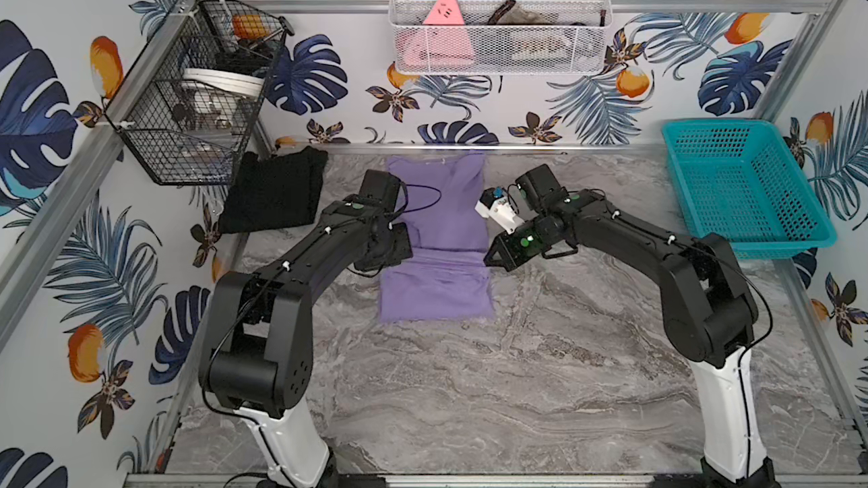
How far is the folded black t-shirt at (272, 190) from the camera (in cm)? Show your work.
Edge pixels: (227, 193), (318, 188)
Actual span ≈ 19.6 cm
Span in pixels = sqrt((318 - 227)^2 + (193 - 188)^2) = 91 px
Focal length ≈ 500 px
Distance from the camera = focal length * actual span / span in pixels = 500 * 19.6 / 91 = 107.7 cm
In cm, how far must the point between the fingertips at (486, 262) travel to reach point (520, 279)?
9.7
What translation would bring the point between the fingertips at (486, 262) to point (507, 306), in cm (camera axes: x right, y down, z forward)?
4.1, 8.7, 1.8
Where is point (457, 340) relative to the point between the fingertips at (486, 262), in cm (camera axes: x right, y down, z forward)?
-5.4, 14.1, -2.8
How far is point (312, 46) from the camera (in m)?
1.059
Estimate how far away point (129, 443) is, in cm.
80.3
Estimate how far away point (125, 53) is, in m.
0.766
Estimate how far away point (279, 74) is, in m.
1.117
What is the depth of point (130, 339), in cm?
80.0
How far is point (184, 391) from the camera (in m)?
0.915
